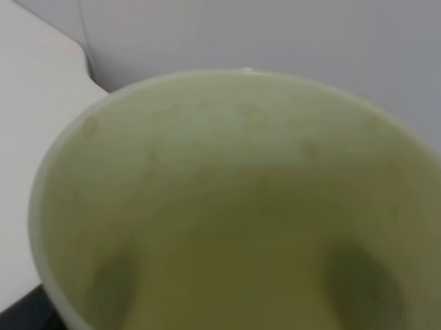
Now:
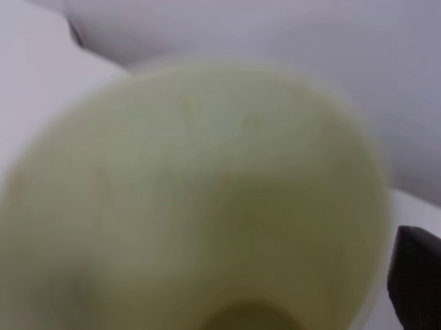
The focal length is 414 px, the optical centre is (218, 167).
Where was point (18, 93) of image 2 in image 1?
[32, 117]
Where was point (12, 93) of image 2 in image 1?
[25, 117]
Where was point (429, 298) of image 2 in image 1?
on the gripper
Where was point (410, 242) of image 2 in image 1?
on the gripper
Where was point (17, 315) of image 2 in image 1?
on the gripper
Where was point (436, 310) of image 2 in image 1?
on the gripper
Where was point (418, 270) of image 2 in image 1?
on the gripper
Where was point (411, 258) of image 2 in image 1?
on the gripper
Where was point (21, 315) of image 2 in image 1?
on the gripper
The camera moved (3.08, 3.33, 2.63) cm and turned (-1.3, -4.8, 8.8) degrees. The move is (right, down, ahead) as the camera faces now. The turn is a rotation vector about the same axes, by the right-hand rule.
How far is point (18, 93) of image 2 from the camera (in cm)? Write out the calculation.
In image 1: (32, 117)
Lens distortion: small
With the camera's turn undone = (32, 117) rotated by (1.3, 4.8, -8.8) degrees = (66, 135)
Parallax in x = 66 − 18 = 48 px
Pixels from centre = 66 − 218 = -152 px
Depth = (focal length × move right − pixels from centre × move ahead) / parallax = (414 × 3.08 − (-152) × 2.63) / 48 = (1275.12 − (-399.76)) / 48 = 1674.88 / 48 = 34.9 cm
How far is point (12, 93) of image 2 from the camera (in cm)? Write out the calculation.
In image 1: (25, 117)
Lens distortion: small
With the camera's turn undone = (25, 117) rotated by (1.3, 4.8, -8.8) degrees = (59, 136)
Parallax in x = 59 − 12 = 47 px
Pixels from centre = 59 − 218 = -159 px
Depth = (focal length × move right − pixels from centre × move ahead) / parallax = (414 × 3.08 − (-159) × 2.63) / 47 = (1275.12 − (-418.17)) / 47 = 1693.29 / 47 = 36.0 cm
